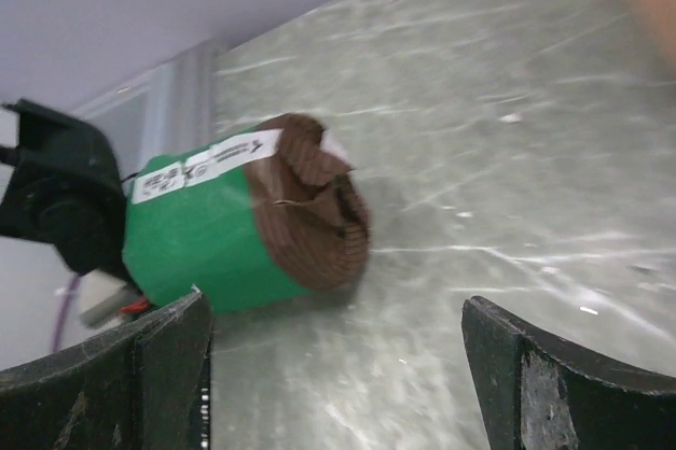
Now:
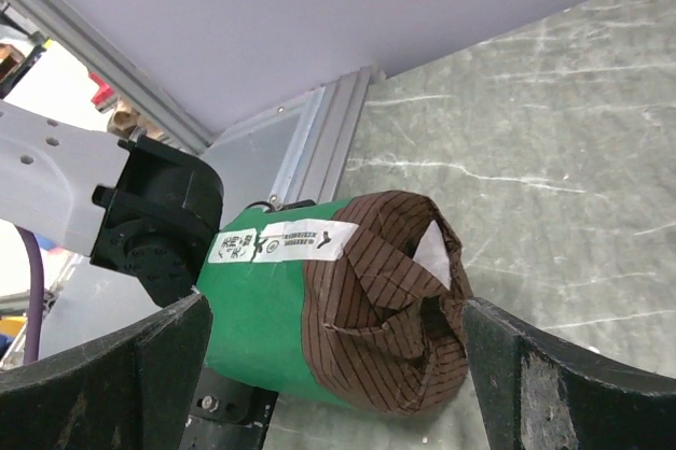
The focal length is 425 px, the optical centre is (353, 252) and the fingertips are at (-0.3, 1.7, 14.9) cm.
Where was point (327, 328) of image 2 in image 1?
[279, 205]
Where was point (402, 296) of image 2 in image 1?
[323, 175]
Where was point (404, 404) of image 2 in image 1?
[339, 262]
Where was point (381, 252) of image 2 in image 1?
[301, 146]
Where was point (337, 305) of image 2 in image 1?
[282, 187]
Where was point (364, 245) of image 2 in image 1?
[289, 143]
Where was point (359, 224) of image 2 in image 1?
[283, 128]
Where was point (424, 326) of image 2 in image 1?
[337, 207]
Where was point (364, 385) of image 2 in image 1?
[311, 249]
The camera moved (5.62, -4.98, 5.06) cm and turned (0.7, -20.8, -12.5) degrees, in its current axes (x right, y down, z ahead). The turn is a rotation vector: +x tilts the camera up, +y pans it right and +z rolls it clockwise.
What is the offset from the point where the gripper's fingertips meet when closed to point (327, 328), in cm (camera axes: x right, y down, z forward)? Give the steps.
Same point in image 1: (279, 205)
Lens distortion: small
Corrected for the turn = (279, 205) rotated by (-0.7, 20.8, 12.5) degrees = (445, 212)
Shift in x = 445 - 327 = 118 px
Pixels from centre = 445 - 353 = 92 px
Depth = (focal length * move right - pixels from centre * move ahead) / shift = (425 * 5.62 - 92 * 5.06) / 118 = (2388.5 - 465.52) / 118 = 1922.98 / 118 = 16.3 cm
Right of the camera = (x - centre x) * depth / focal length = (327 - 353) * 16.3 / 425 = -1.0 cm
Down from the camera = (y - centre y) * depth / focal length = (328 - 252) * 16.3 / 425 = 2.9 cm
From the fingertips = (right, down, depth) - fingertips = (-1.0, 2.9, 16.3) - (-0.3, 1.7, 14.9) = (-0.7, 1.2, 1.4) cm
Between the fingers? no
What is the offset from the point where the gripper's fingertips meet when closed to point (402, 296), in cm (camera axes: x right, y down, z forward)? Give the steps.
Same point in image 1: (323, 175)
Lens distortion: small
Corrected for the turn = (323, 175) rotated by (-0.7, 20.8, 12.5) degrees = (498, 189)
Shift in y = 189 - 296 = -107 px
Pixels from centre = 189 - 252 = -63 px
Depth = (focal length * move down - pixels from centre * move ahead) / shift = (425 * (-4.98) - (-63) * 5.06) / (-107) = (-2116.5 - (-318.78)) / (-107) = -1797.72 / (-107) = 16.8 cm
Right of the camera = (x - centre x) * depth / focal length = (402 - 353) * 16.8 / 425 = 1.9 cm
Down from the camera = (y - centre y) * depth / focal length = (296 - 252) * 16.8 / 425 = 1.7 cm
From the fingertips = (right, down, depth) - fingertips = (1.9, 1.7, 16.8) - (-0.3, 1.7, 14.9) = (2.2, 0.0, 1.9) cm
Between the fingers? maybe
